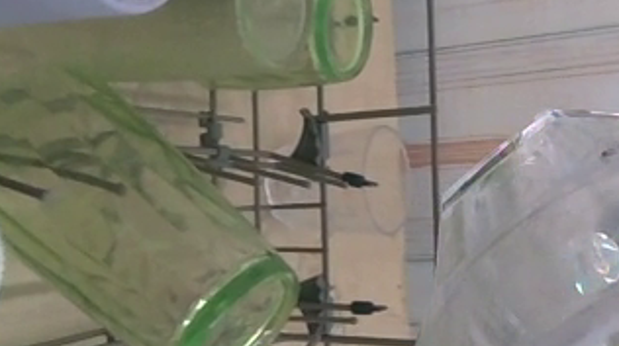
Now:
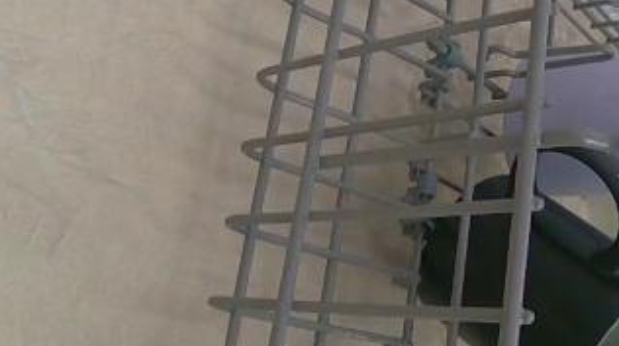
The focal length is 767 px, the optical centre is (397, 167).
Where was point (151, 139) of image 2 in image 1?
out of view
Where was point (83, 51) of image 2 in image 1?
out of view
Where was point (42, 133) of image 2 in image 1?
out of view
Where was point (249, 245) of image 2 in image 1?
out of view
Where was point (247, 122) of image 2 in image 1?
out of view
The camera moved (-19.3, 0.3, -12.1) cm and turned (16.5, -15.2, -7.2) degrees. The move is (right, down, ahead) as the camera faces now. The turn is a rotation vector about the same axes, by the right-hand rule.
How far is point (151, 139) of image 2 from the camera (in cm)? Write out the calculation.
In image 1: out of view, so can't triangulate
Depth: about 29.6 cm
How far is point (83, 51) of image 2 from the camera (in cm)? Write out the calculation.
In image 1: out of view, so can't triangulate
Depth: about 27.7 cm
